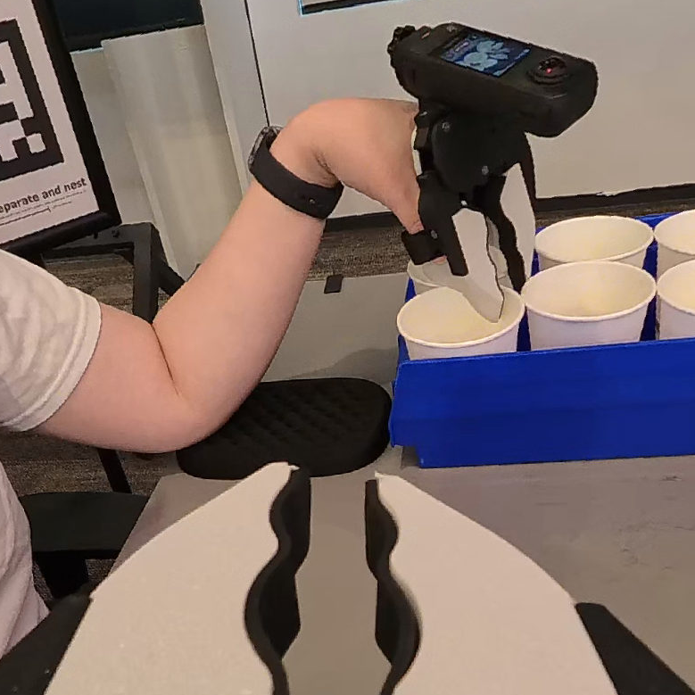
<question>I want to know how far pixel (51,119) is from the camera.
a: 147 cm b: 99 cm</question>
<answer>b</answer>
<question>Judging from the image, how far is pixel (51,119) from pixel (213,227)?
a: 1553 cm b: 209 cm c: 407 cm d: 795 cm</question>
<answer>b</answer>
<question>Range to pixel (583,506)?
a: 49 cm b: 15 cm c: 90 cm d: 27 cm</question>
<answer>a</answer>
<question>Camera-to-pixel (625,169) range?
a: 78 cm b: 191 cm c: 122 cm d: 299 cm</question>
<answer>d</answer>
<question>How far away does pixel (484,49) sit from the point where this was shot?
a: 5 cm b: 47 cm c: 22 cm d: 10 cm</question>
<answer>b</answer>
